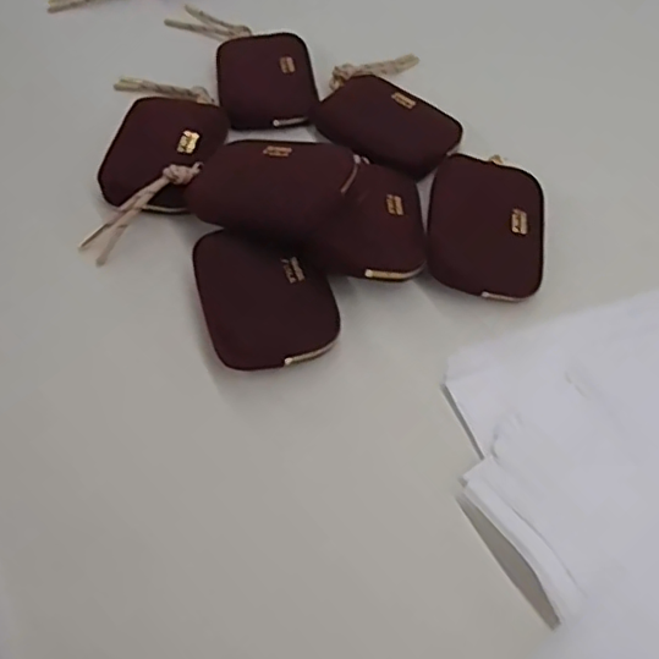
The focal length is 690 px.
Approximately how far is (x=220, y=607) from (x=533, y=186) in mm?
355

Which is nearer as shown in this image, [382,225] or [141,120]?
[382,225]

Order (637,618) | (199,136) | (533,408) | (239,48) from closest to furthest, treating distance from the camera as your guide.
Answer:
(637,618) → (533,408) → (199,136) → (239,48)

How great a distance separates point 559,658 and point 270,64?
1.576ft

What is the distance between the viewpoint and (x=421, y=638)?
1.198 feet

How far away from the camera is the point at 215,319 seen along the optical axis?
0.45 meters

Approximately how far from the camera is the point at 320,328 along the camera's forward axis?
44.1 cm

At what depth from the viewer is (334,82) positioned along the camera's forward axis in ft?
1.90

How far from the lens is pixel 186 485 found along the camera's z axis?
43.1 cm

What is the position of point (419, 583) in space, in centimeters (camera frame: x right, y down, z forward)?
(4.9, 13.4, 38.1)

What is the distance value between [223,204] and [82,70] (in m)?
0.24

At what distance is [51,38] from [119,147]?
0.20 m

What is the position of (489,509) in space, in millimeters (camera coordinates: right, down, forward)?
(89, 98, 389)

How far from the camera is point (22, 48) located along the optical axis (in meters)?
0.62

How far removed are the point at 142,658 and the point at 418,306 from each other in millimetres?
260

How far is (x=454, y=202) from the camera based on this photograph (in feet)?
1.58

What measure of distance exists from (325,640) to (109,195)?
335mm

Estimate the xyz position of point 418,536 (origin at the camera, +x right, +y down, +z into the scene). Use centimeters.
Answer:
(5.0, 11.3, 39.2)

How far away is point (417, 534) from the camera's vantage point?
39.2 centimetres

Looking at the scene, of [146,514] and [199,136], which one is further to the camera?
[199,136]

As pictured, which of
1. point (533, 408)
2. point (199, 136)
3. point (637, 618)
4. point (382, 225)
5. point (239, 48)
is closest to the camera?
point (637, 618)

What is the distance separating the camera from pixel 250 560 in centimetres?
40.6
